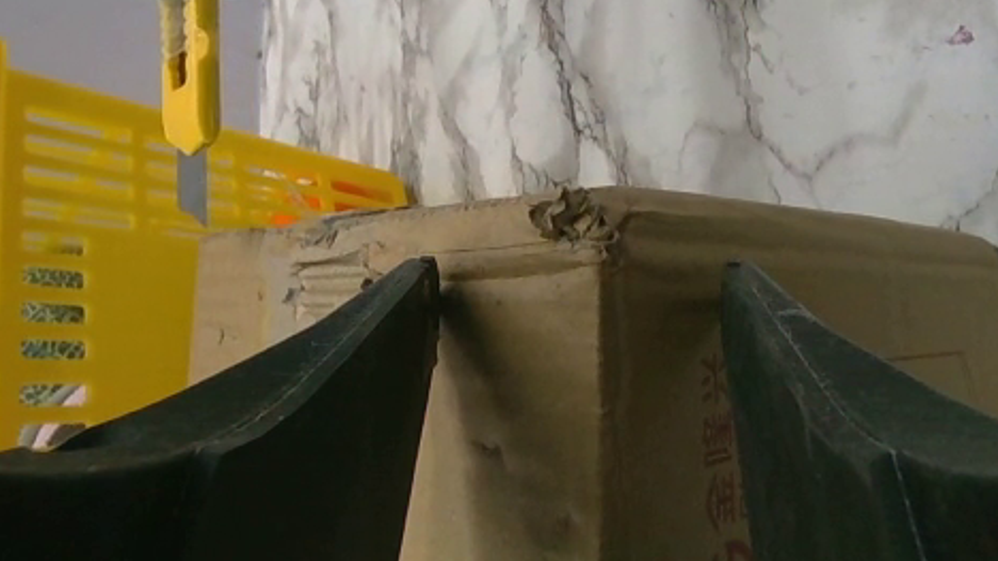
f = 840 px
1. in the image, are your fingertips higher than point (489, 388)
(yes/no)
yes
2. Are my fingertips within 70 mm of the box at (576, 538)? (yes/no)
yes
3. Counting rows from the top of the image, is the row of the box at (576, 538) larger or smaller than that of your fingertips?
larger
